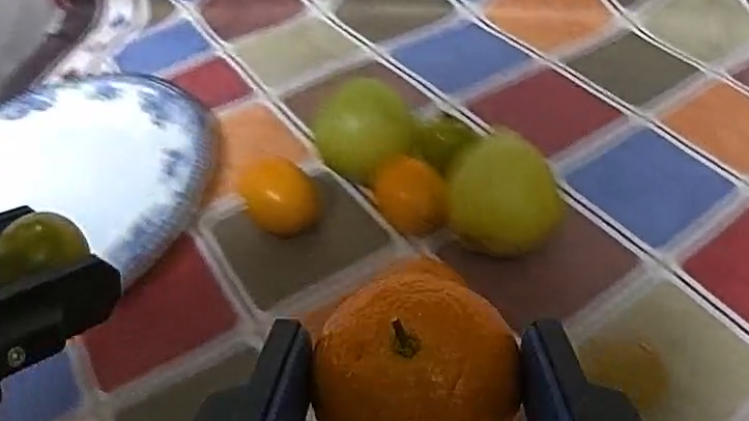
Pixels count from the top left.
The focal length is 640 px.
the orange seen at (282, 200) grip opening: 3.9 cm.
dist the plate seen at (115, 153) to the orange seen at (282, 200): 13.1 cm.
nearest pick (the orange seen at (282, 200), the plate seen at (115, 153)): The orange.
